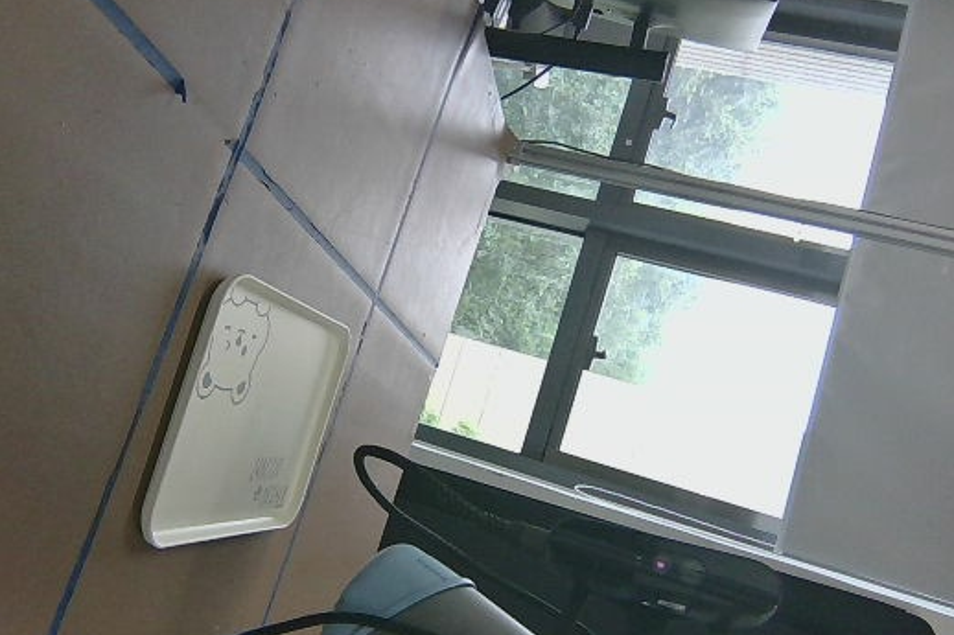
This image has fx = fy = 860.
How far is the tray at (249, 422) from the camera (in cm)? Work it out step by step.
Real size ≈ 22.3 cm
Edges: (211, 539), (289, 297)
Apparent size = √((289 - 211)² + (539 - 297)²) = 254 px
Depth = focal length × real size / apparent size = 860 × 22.3 / 254 = 75.5 cm
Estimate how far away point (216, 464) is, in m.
0.728
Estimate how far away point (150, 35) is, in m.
0.503
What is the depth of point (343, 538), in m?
1.146
